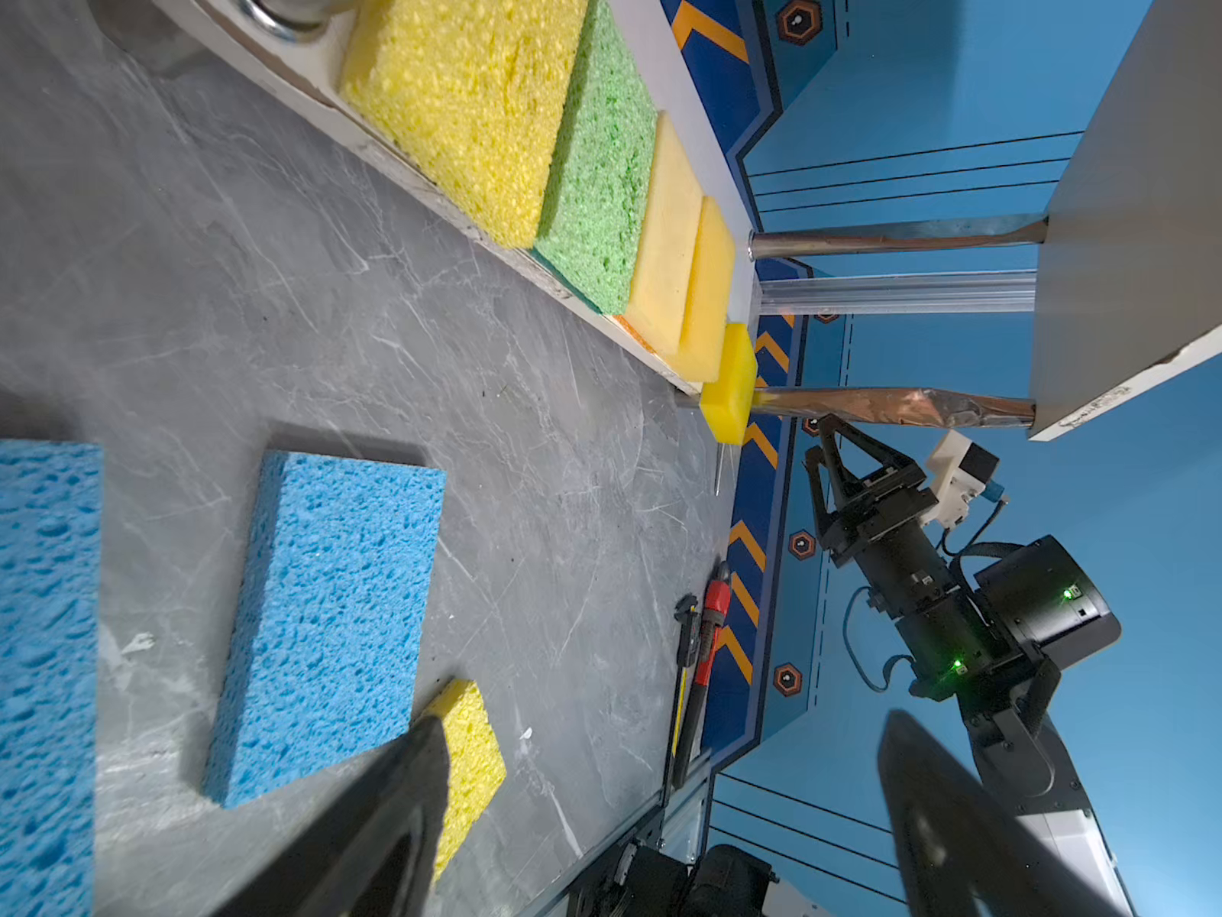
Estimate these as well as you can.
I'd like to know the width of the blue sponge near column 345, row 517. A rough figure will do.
approx. 0.08 m
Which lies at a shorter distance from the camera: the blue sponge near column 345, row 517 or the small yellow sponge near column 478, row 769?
the blue sponge
